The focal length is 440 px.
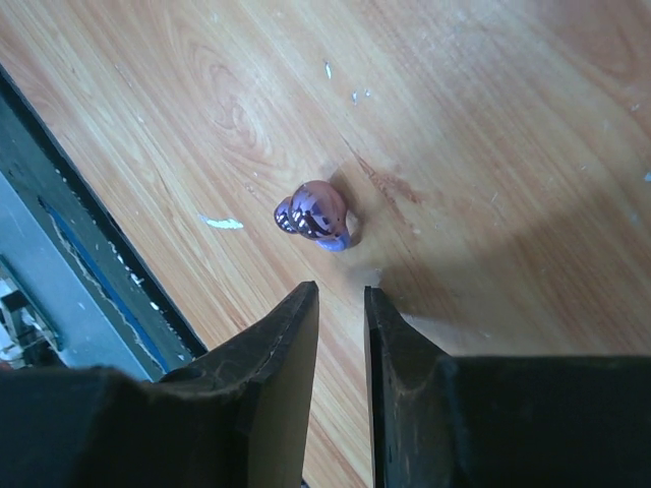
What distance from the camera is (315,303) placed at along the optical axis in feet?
0.501

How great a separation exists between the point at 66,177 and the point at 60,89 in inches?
3.52

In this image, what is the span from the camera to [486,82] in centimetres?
9.3

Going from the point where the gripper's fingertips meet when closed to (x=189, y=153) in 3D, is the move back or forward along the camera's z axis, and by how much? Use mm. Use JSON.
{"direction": "forward", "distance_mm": 42}

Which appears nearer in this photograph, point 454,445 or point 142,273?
point 454,445

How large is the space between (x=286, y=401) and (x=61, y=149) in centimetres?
30.2

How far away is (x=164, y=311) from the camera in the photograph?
12.66 inches

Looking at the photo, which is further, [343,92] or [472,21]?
[343,92]

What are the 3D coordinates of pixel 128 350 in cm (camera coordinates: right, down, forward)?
(-17.7, 9.6, 40.8)

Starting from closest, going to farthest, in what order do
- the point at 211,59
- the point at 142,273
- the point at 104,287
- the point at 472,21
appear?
1. the point at 472,21
2. the point at 211,59
3. the point at 142,273
4. the point at 104,287

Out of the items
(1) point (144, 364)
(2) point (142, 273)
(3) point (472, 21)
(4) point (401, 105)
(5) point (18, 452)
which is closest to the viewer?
(5) point (18, 452)

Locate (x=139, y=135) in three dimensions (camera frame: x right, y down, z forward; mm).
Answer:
(-89, -52, 215)

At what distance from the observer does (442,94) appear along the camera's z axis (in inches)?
4.00

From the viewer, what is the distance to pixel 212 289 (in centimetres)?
23.9

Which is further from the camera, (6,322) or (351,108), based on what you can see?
(6,322)

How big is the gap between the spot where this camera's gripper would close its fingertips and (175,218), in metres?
0.119

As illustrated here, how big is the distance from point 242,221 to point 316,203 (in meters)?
0.063

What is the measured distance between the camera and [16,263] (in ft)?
2.009

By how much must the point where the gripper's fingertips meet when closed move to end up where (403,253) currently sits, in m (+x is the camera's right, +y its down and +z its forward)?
(0.019, -0.014, -0.016)

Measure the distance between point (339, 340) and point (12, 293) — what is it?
0.724 meters

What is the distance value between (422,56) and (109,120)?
0.187 metres

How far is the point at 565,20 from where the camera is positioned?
7.8 cm

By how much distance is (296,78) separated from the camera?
0.431 feet

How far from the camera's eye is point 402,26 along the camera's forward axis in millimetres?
101

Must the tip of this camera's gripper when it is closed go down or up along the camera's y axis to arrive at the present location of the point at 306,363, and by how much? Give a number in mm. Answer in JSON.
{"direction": "down", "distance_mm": 18}

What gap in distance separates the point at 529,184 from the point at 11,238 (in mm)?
617

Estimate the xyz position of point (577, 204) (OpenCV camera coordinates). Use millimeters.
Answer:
(55, -9, 92)
